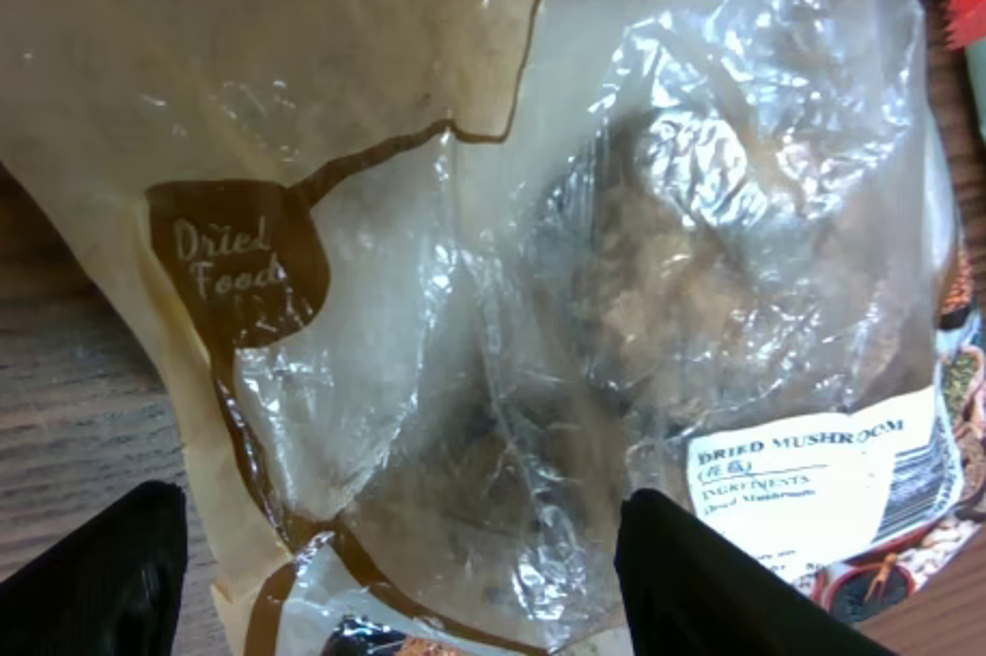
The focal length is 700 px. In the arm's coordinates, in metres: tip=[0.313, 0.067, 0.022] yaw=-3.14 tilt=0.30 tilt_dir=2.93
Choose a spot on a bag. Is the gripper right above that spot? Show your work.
Bag: pixel (483, 175)
Where the gripper would land: (390, 481)
Error right in the picture ≈ 0.015 m
Error up in the picture ≈ 0.042 m
Picture right, in the arm's axes = (cos(yaw), sin(yaw)) = (cos(-3.14), sin(-3.14)) = (-1.000, -0.002)
Picture up, in the arm's axes = (-sin(yaw), cos(yaw)) = (0.002, -1.000)
Move = error right · picture right + error up · picture up = 0.015 · (-1.000, -0.002) + 0.042 · (0.002, -1.000) = (-0.015, -0.042) m
New position = tip + move = (0.313, 0.067) + (-0.015, -0.042) = (0.298, 0.025) m
Length of the move = √((-0.015)² + (-0.042)²) = 0.045 m
Lined up (within 0.02 m)? 0.045 ≥ 0.02, so no
